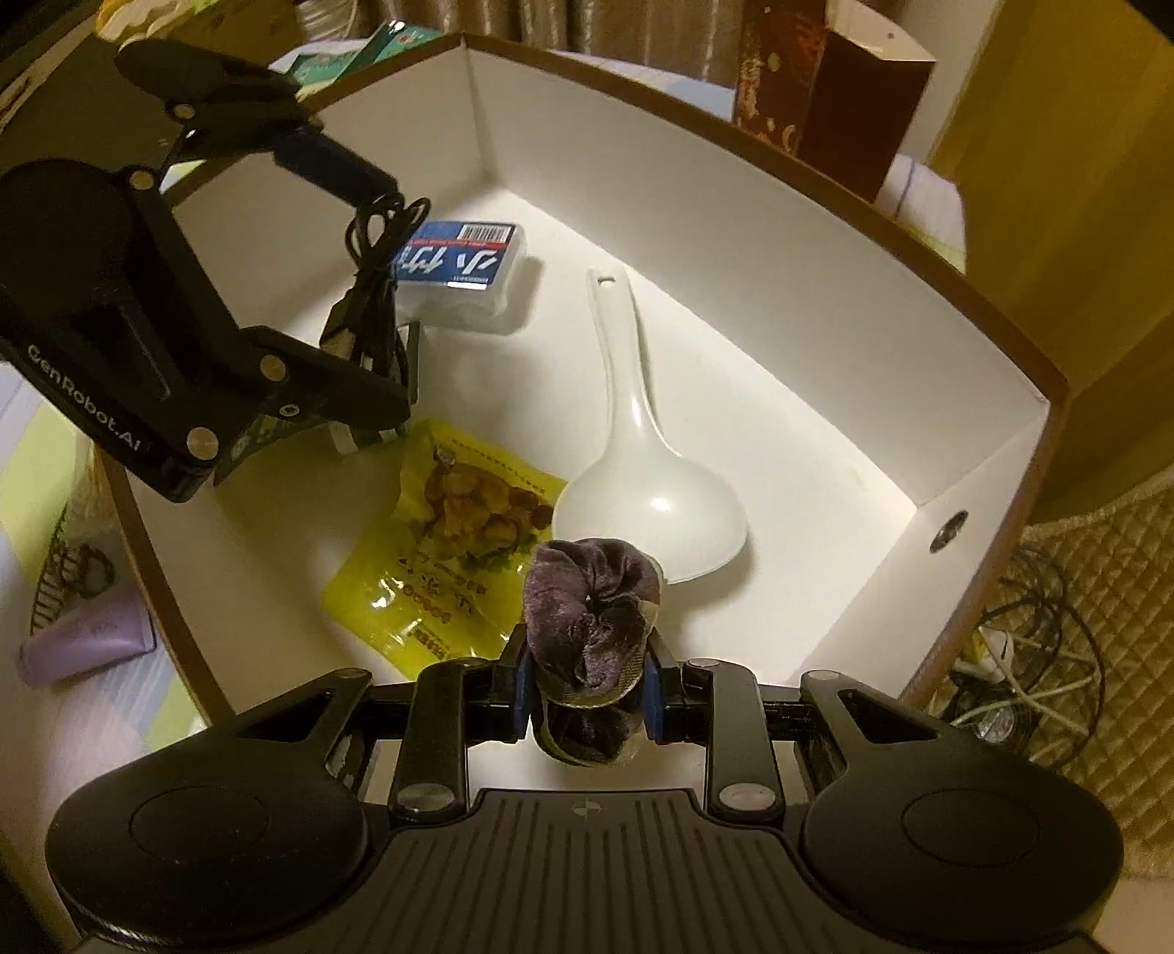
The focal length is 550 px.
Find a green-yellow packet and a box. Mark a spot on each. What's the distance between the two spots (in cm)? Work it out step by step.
Green-yellow packet: at (430, 584), depth ≈ 21.4 cm
Box: at (833, 81), depth ≈ 19.3 cm
Gap across the image ≈ 31.0 cm
Depth gap = 21.4 - 19.3 = 2.1 cm
Straight-line distance = √(gap across the image² + depth gap²) = √(31.0² + 2.1²) = 31.1 cm
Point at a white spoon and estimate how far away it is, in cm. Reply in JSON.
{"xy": [642, 494], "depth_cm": 22.6}
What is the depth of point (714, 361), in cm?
26.3
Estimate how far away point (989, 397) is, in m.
0.16
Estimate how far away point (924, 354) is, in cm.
17.3
